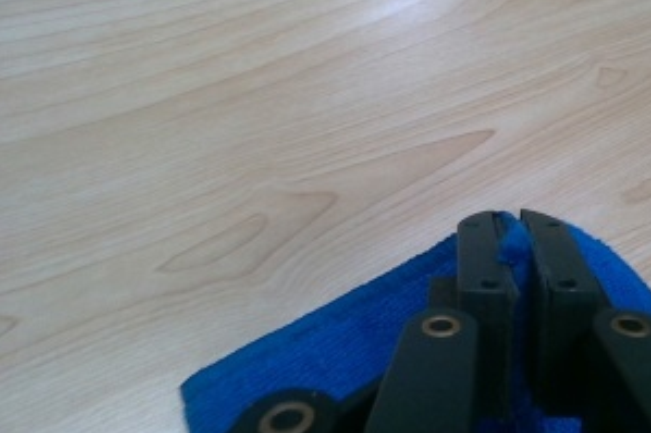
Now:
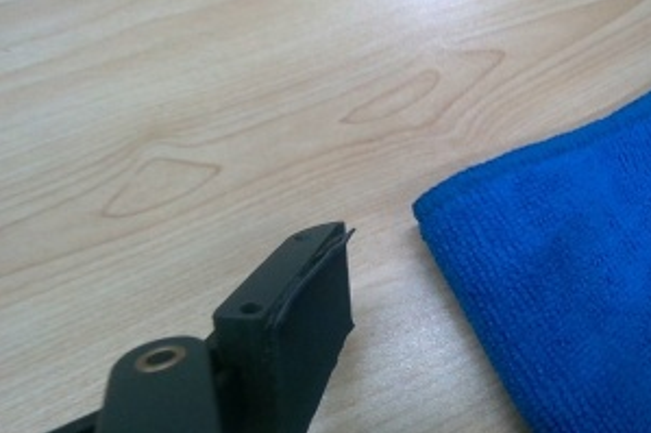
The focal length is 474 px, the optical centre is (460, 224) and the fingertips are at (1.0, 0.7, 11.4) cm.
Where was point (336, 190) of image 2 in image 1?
[138, 345]
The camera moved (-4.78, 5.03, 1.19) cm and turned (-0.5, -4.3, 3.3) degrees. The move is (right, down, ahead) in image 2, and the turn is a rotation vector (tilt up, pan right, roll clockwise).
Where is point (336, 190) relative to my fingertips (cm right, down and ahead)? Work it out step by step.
In image 1: (138, 345)
Lens distortion: small
With the camera's turn undone = (138, 345) rotated by (0.5, 4.3, -3.3) degrees = (195, 352)
Parallax in y = 352 - 190 = 162 px
Pixels from centre = 352 - 224 = 128 px
Depth = (focal length * move down - pixels from centre * move ahead) / parallax = (474 * 5.03 - 128 * 1.19) / 162 = (2384.22 - 152.32) / 162 = 2231.9 / 162 = 13.8 cm
Right of the camera = (x - centre x) * depth / focal length = (336 - 460) * 13.8 / 474 = -3.6 cm
Down from the camera = (y - centre y) * depth / focal length = (190 - 224) * 13.8 / 474 = -1.0 cm
From the fingertips = (right, down, depth) - fingertips = (-3.6, -1.0, 13.8) - (1.0, 0.7, 11.4) = (-4.6, -1.7, 2.4) cm
Between the fingers? no
